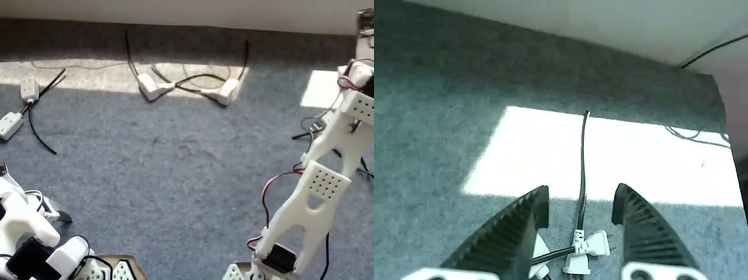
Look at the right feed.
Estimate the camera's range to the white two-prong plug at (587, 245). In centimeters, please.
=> Around 26.0 centimeters.
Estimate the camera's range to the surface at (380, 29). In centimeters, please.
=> 24.8 centimeters or so.
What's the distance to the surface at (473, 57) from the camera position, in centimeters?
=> The camera is 27.6 centimeters from the surface at (473, 57).
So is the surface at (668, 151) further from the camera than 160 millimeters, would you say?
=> yep
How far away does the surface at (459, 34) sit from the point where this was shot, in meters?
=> The camera is 0.277 meters from the surface at (459, 34).
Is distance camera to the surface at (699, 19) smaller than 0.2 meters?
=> nope
